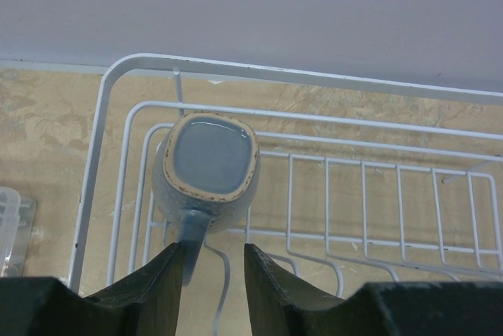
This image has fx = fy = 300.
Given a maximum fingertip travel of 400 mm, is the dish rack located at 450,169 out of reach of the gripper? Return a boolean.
false
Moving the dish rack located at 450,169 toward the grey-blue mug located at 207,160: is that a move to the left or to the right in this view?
left
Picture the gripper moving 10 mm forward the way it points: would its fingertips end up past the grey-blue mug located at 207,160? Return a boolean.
false
